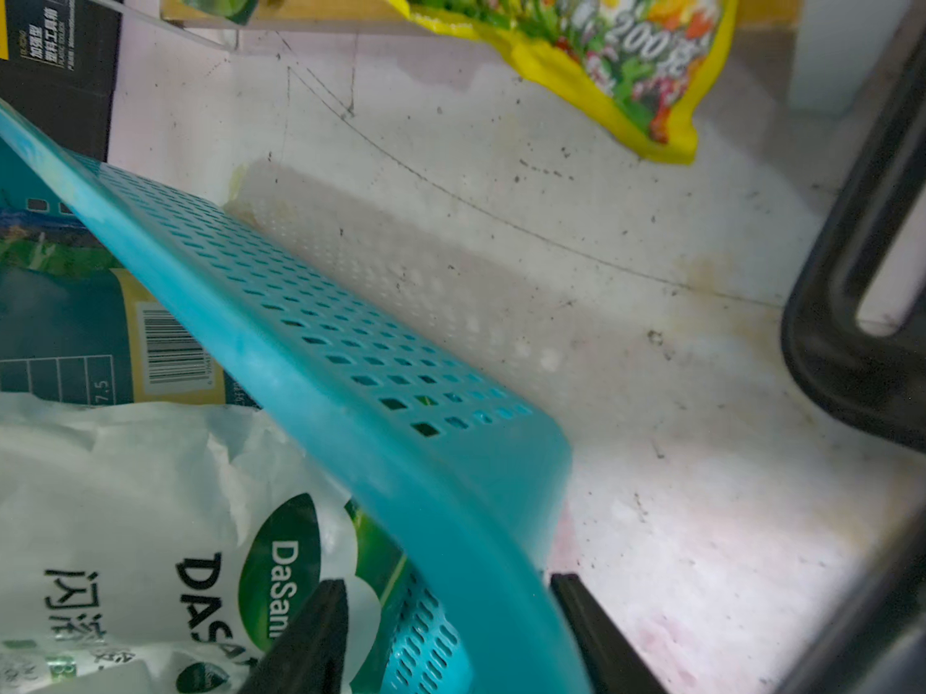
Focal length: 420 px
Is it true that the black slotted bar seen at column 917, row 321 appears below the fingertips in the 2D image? no
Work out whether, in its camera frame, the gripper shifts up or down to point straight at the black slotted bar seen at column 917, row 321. up
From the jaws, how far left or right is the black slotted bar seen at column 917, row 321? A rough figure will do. 106 millimetres right
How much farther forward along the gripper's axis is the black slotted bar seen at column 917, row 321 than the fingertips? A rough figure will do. 26 millimetres
